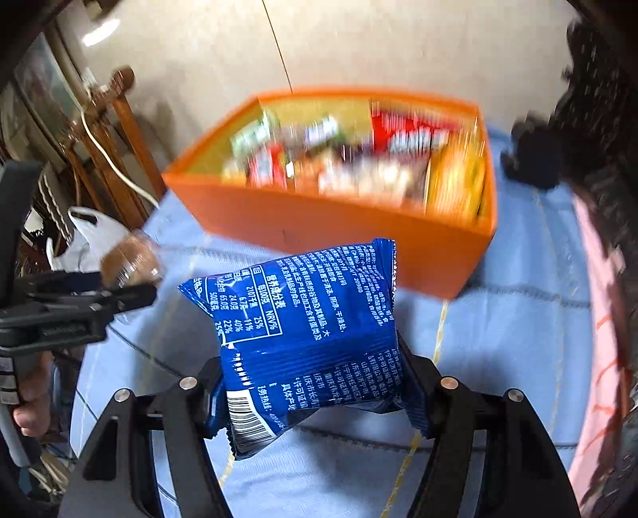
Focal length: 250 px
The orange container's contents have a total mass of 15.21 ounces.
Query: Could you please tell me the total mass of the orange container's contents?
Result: 15.21 ounces
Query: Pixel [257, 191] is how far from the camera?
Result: 20.4 centimetres
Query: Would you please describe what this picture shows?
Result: A black gripper holds a blue snack packet above a blue cloth, with an orange container of assorted wrapped packets behind it and a hand gripping a black device at the left.
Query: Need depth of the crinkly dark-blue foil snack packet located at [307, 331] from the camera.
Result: 8.3 centimetres
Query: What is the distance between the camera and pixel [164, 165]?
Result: 64.1 centimetres
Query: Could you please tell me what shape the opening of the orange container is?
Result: The opening of the orange container is roughly rectangular with rounded corners.
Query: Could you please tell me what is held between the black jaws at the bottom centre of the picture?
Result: A blue snack packet
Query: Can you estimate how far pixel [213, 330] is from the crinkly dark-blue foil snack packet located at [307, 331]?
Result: 22.9 centimetres
